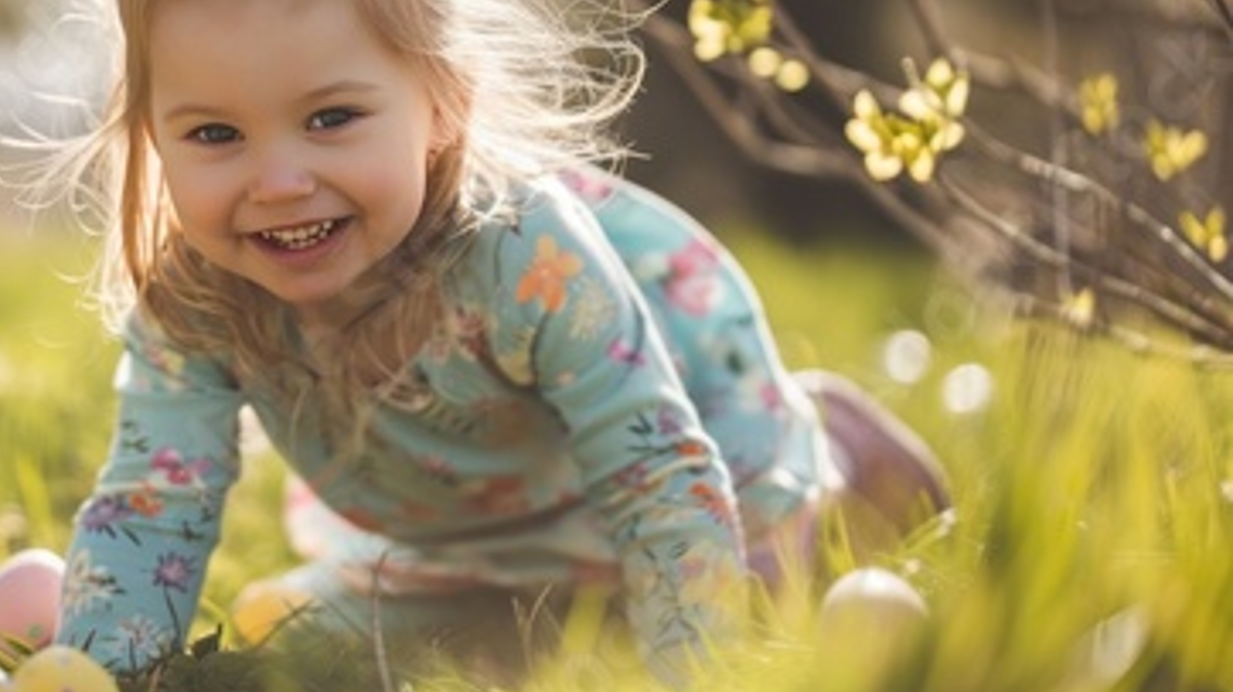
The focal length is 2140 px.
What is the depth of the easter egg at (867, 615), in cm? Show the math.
Opposite edges: (820, 609), (928, 609)
Real span: about 8.6 cm
Span in the image = 928 - 820 = 108 px
Distance from the camera = focal length * real span / span in the image = 2140 * 8.6 / 108 = 170.4 cm
